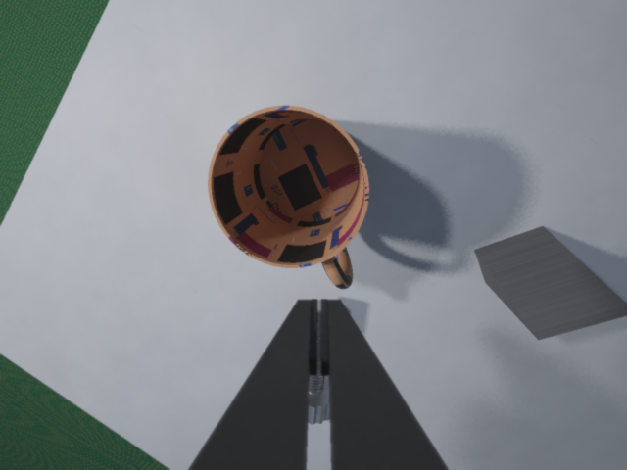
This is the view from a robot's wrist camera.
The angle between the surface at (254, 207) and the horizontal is 89°.
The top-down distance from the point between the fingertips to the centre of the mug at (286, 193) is 1.4 in.
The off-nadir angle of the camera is 19°.
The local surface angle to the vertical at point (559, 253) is 22°.
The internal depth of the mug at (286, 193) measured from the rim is 3.7 in.
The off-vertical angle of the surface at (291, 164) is 90°.
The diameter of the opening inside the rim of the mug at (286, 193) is 3.3 in.
